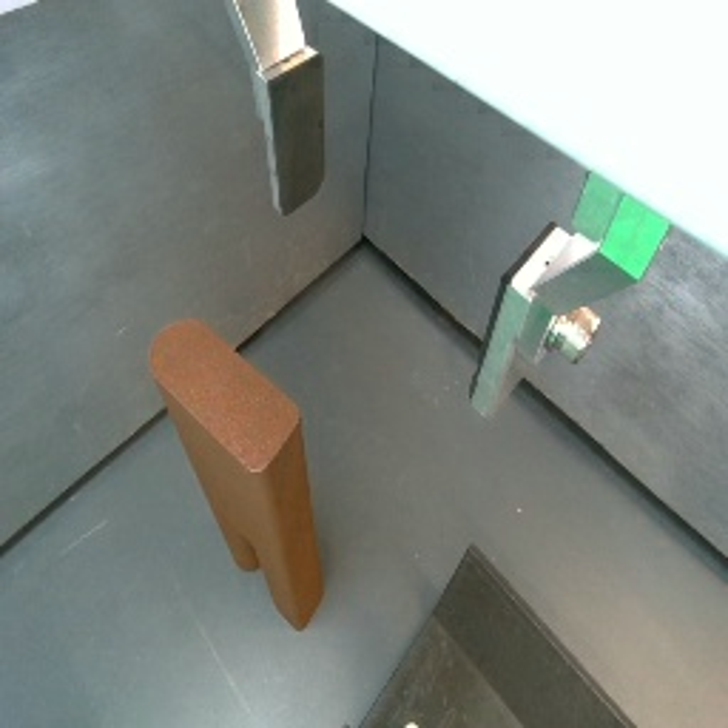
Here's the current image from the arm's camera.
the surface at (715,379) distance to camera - 27.8 cm
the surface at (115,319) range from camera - 30.5 cm
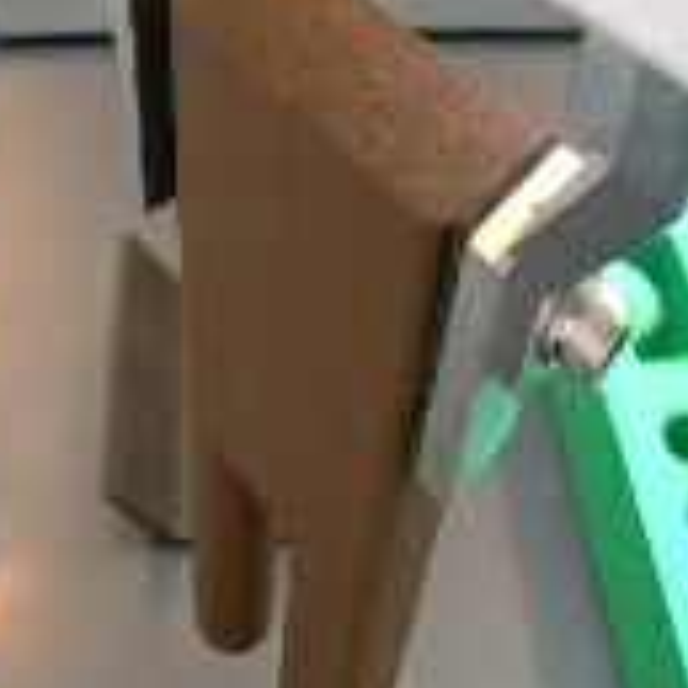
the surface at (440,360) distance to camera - 12.5 cm
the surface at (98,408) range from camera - 41.2 cm
